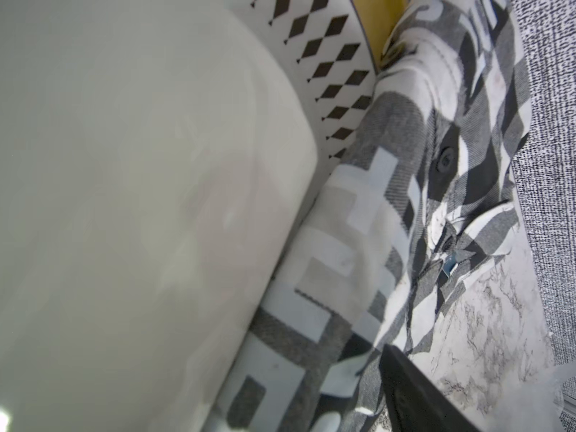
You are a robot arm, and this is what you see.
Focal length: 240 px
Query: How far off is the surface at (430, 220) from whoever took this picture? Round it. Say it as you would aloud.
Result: sixteen centimetres
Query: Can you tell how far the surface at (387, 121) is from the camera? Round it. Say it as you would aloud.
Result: eight centimetres
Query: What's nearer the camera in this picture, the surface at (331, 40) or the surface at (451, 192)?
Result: the surface at (331, 40)
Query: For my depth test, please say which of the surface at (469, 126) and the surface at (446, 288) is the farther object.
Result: the surface at (446, 288)
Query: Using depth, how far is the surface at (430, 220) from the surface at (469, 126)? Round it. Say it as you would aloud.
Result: six centimetres
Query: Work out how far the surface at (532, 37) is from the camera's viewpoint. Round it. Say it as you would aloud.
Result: twenty-seven centimetres
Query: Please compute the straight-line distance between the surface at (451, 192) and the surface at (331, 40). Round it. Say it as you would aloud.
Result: twelve centimetres
